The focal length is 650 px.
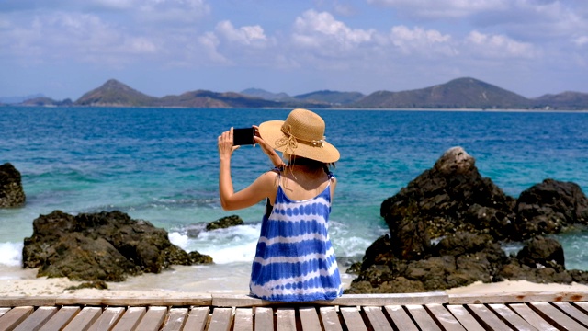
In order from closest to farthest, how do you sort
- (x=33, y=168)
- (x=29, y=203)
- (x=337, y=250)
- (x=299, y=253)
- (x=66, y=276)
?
(x=299, y=253) → (x=66, y=276) → (x=337, y=250) → (x=29, y=203) → (x=33, y=168)

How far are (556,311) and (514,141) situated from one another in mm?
56104

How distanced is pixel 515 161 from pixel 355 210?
21812 mm

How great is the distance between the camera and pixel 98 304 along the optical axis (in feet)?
16.3

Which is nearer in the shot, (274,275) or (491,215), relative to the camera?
(274,275)

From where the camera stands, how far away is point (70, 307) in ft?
16.2

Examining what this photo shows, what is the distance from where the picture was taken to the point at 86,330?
455cm

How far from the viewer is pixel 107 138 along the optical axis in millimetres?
54719

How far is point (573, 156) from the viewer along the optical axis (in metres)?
42.7

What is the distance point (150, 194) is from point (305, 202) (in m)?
19.0

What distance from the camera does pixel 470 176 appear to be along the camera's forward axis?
18266 mm

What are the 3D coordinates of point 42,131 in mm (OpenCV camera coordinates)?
(-23690, -3161, 61594)

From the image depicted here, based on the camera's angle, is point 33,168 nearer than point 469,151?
Yes

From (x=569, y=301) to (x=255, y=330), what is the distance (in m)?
2.58

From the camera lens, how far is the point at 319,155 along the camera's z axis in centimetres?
467

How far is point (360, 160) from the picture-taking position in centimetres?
3681

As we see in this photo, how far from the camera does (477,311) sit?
499cm

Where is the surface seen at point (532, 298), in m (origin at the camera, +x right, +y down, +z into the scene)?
(1.90, 1.06, 5.21)

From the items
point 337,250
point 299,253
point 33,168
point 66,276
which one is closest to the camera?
point 299,253

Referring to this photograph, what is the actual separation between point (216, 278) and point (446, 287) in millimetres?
4031

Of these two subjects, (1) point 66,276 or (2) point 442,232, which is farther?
(2) point 442,232

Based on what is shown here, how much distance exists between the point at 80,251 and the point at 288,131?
7463mm

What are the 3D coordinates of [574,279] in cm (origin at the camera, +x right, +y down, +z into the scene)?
(453, 185, 1054)
